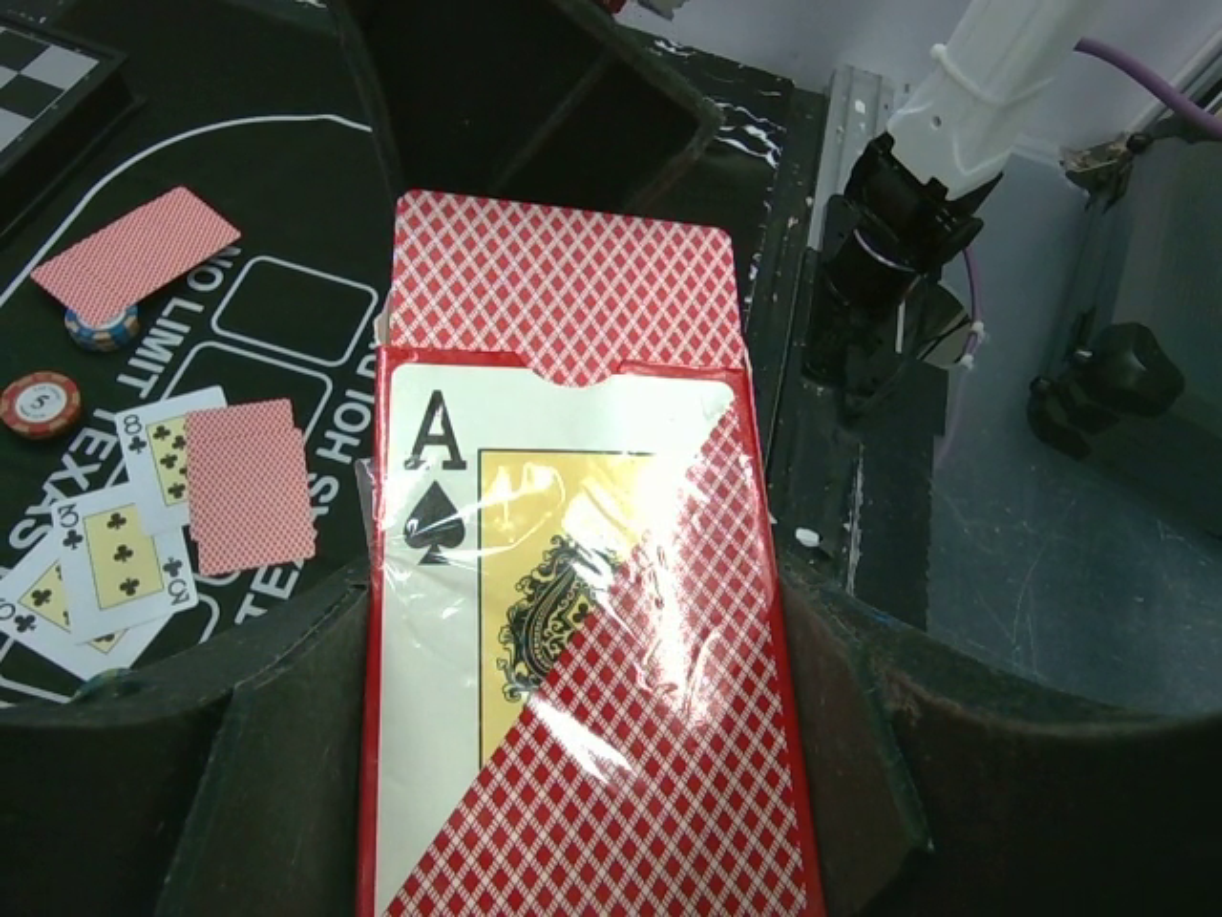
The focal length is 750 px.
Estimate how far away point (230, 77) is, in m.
0.60
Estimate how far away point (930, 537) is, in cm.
51.5
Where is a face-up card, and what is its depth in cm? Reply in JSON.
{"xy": [128, 577], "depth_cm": 41.3}
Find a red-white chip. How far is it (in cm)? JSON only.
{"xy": [41, 405], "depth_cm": 42.9}
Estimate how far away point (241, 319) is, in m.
0.50
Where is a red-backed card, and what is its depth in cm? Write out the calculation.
Position in the image: (149, 247)
Endpoints: (63, 302), (208, 206)
Size in the image = √((208 - 63)² + (302 - 206)²) = 174 px
True size ≈ 11.3 cm
Distance from the camera = focal length × true size / size in the image = 750 × 11.3 / 174 = 48.7 cm
